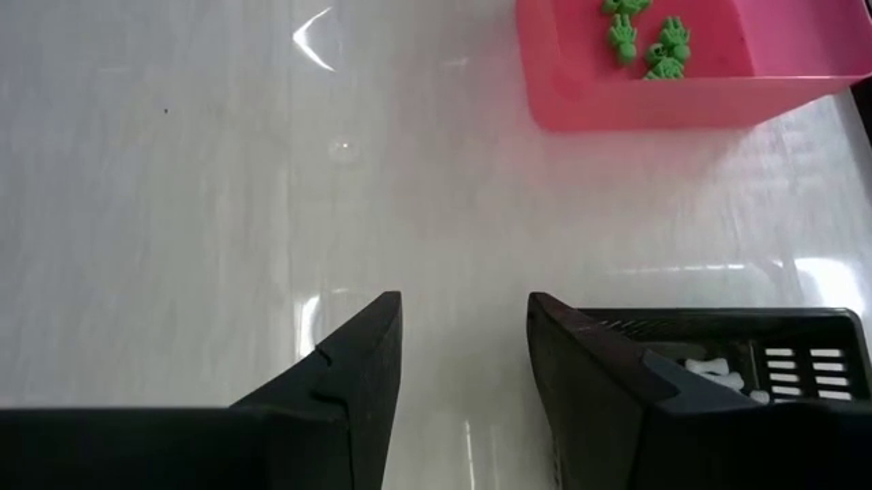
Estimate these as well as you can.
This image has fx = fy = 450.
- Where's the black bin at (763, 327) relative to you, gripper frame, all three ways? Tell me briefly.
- Travel 6.4 inches to the right, 2.6 inches down and 4.2 inches forward.
